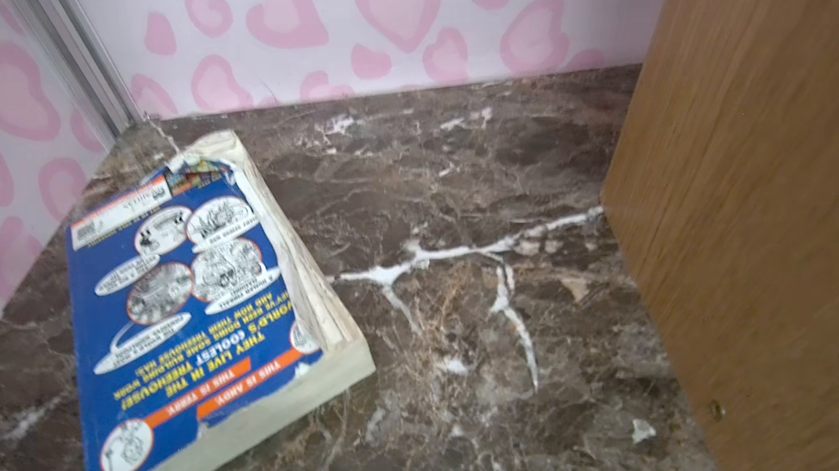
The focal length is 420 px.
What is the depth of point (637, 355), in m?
0.20
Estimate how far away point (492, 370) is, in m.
0.20
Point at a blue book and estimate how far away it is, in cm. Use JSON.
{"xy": [190, 319], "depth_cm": 21.2}
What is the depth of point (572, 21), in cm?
35.4
